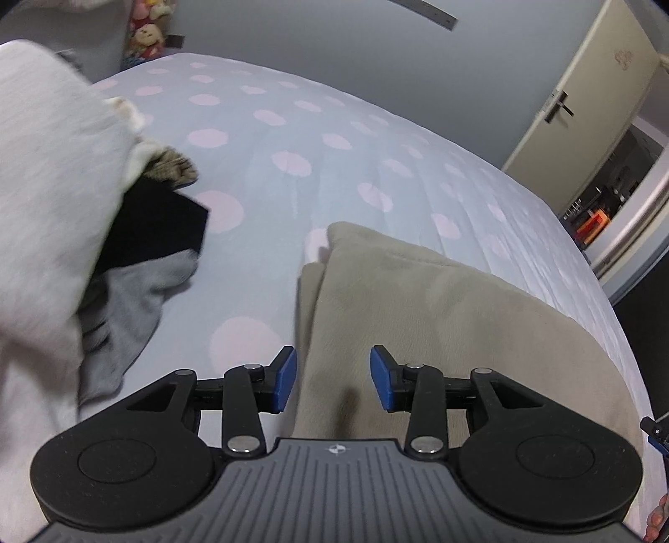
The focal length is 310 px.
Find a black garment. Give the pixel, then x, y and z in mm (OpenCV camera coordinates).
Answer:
(155, 228), at (-169, -47, 254)

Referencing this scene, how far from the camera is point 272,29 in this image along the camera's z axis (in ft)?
4.266

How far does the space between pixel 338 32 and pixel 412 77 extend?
48.3cm

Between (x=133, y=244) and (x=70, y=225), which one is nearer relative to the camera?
(x=70, y=225)

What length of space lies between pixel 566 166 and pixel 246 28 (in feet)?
7.187

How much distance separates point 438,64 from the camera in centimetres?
138.9

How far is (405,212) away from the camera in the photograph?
1.738ft

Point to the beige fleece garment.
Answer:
(439, 305)

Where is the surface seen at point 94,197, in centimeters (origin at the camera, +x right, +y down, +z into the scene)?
(-15.7, -5.3, 15.3)

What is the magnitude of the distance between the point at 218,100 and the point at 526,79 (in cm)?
174.3

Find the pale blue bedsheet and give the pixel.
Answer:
[335, 138]

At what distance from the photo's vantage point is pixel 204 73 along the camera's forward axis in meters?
0.672

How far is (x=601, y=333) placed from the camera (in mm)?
623

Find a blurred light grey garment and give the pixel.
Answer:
(46, 201)

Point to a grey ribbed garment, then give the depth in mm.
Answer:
(126, 309), 206 mm

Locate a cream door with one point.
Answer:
(586, 96)

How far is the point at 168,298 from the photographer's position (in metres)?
0.256

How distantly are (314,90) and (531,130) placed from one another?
1440 millimetres

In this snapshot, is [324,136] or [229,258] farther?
[324,136]

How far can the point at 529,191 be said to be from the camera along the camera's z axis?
1.158 meters

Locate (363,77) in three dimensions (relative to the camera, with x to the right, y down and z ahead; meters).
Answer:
(0.143, -1.125, 1.493)

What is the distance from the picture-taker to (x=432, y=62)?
1.389 meters
